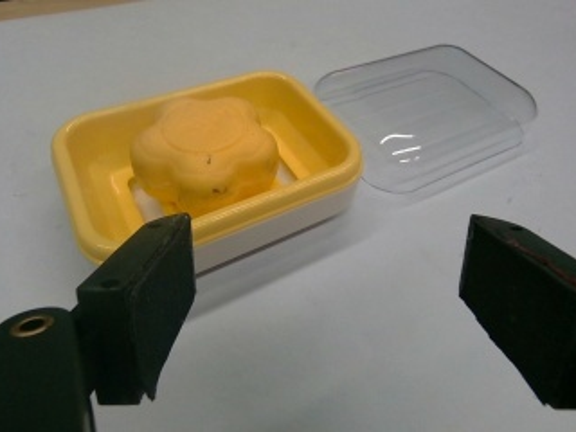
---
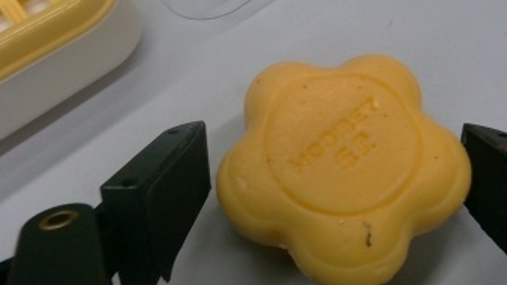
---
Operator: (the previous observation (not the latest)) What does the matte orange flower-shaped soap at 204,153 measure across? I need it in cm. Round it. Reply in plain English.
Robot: Measured across, the matte orange flower-shaped soap at 204,153 comes to 6 cm.
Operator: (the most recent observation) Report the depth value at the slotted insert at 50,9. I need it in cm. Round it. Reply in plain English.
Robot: The range from the camera to the slotted insert at 50,9 is 10 cm.
